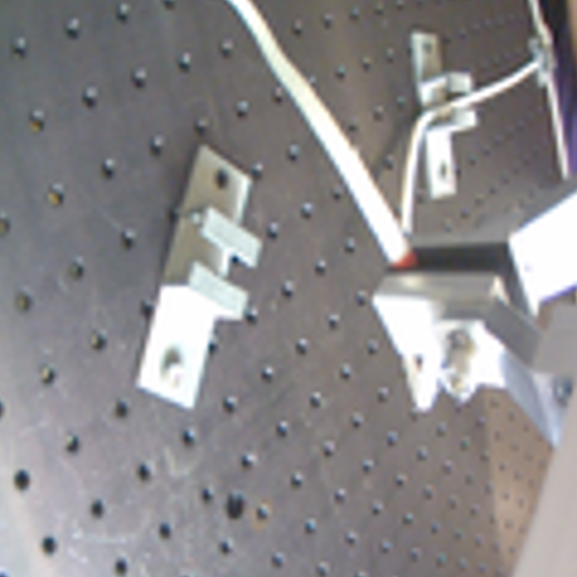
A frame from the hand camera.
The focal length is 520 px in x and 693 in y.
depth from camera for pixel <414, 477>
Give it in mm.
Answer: 336mm.
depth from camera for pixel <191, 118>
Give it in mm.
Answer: 240mm.
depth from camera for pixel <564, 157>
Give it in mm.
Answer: 518mm.
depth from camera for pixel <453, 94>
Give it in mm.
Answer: 366mm.
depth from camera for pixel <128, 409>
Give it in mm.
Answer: 219mm.
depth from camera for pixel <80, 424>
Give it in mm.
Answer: 205mm.
